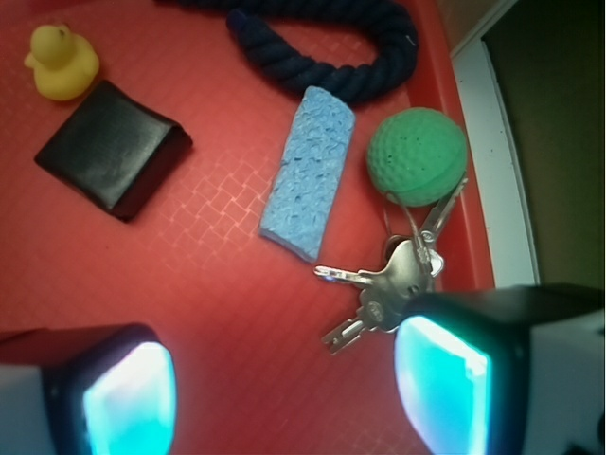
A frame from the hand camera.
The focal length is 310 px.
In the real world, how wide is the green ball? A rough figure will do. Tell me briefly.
Around 4 cm across.
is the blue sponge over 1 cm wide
Yes
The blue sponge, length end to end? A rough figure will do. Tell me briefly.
I'd say 7 cm.
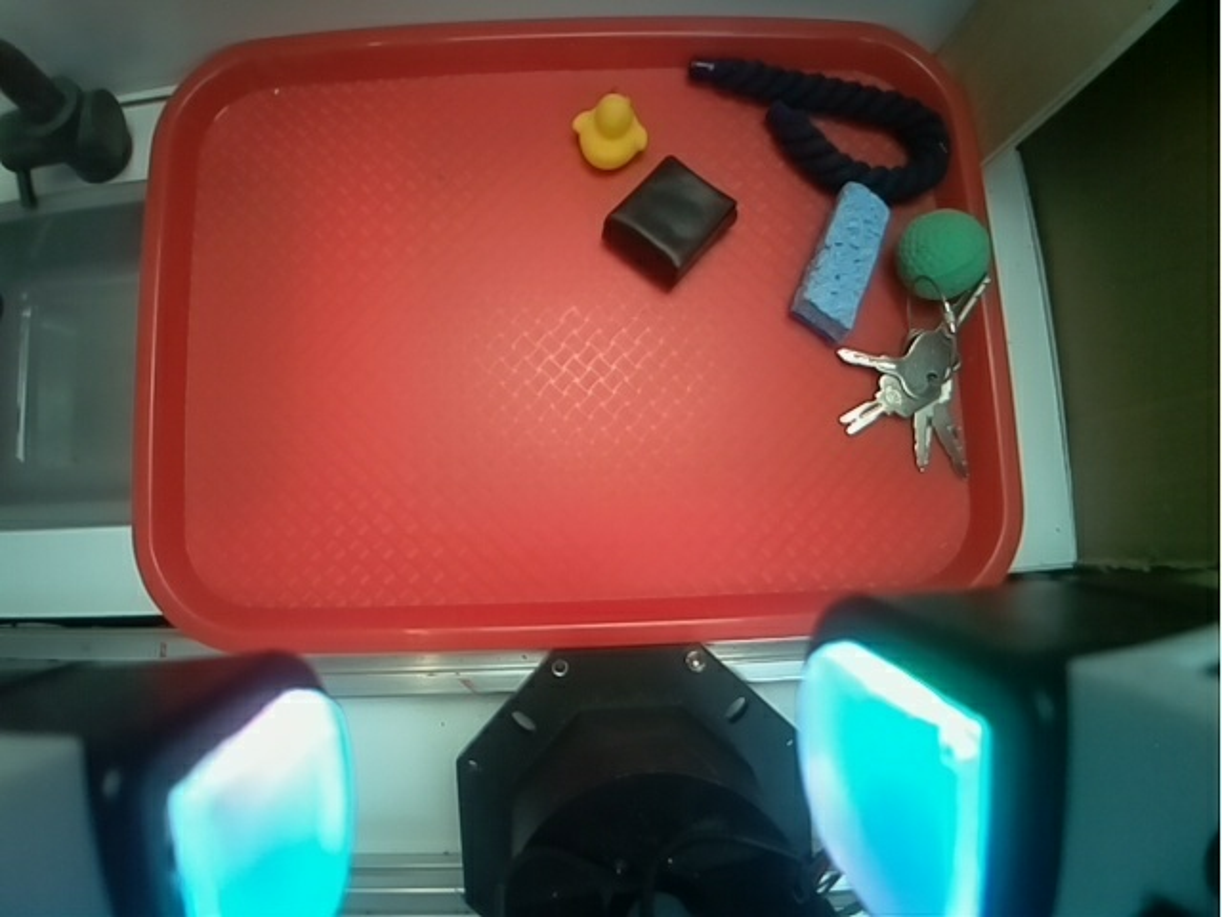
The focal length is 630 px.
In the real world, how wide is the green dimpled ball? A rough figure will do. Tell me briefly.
Around 4 cm across.
